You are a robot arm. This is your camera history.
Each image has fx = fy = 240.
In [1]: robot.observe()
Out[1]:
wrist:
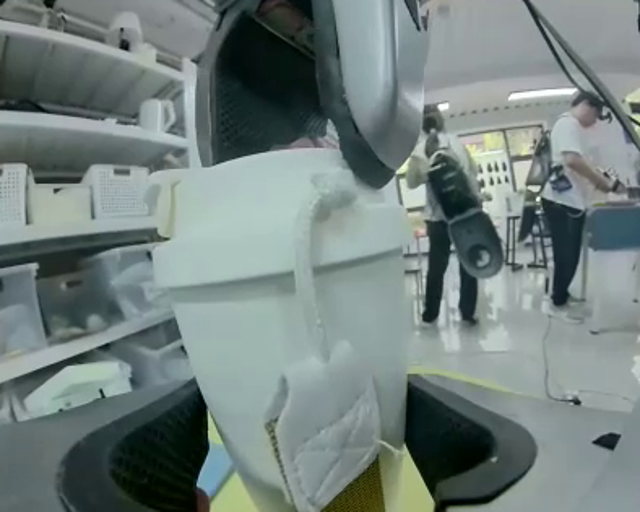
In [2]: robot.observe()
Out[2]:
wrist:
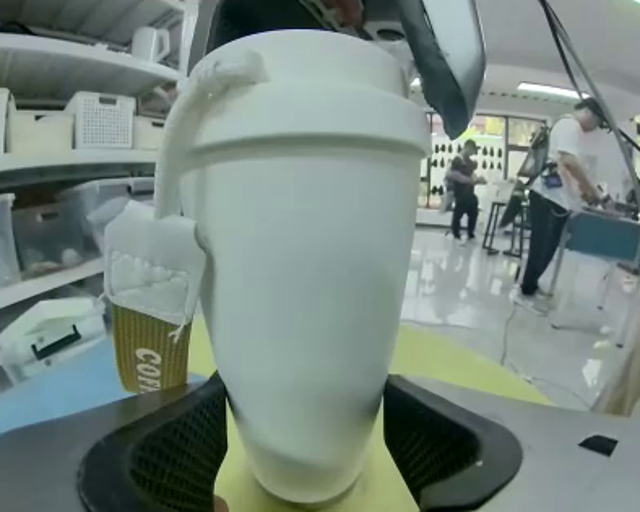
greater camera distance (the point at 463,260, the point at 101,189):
point at 463,260
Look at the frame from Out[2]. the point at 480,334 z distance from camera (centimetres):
145.5
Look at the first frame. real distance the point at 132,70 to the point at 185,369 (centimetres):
152.1
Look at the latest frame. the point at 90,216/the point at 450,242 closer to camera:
point at 90,216
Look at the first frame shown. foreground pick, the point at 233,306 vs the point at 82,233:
point at 233,306
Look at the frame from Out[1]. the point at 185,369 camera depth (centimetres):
95.2
